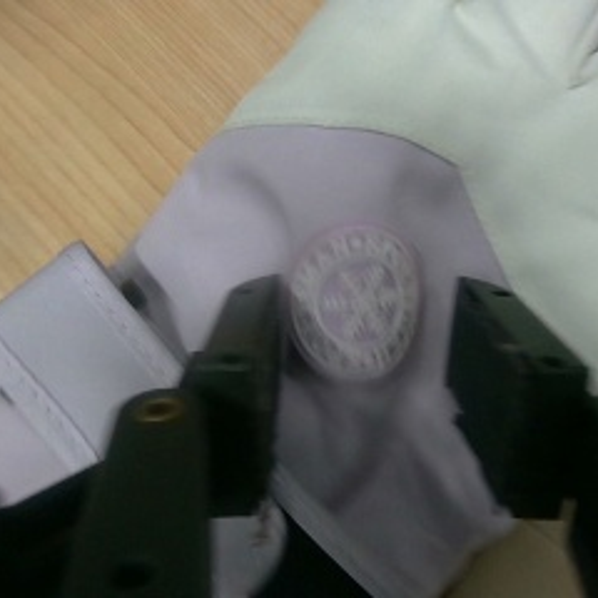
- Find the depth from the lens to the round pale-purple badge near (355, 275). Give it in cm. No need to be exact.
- 9 cm.
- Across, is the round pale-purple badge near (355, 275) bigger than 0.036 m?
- No.
